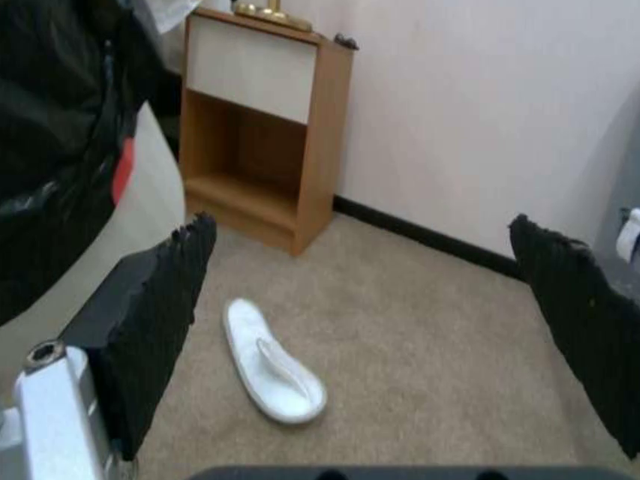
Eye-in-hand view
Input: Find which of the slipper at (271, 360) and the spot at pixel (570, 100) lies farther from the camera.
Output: The spot at pixel (570, 100)
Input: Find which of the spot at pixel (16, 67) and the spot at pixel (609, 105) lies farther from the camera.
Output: The spot at pixel (609, 105)
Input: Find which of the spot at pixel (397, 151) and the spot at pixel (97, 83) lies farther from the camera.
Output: The spot at pixel (397, 151)
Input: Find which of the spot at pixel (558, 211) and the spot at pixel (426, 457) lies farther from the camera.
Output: The spot at pixel (558, 211)
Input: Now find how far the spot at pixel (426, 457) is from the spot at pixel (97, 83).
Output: About 56.8 cm
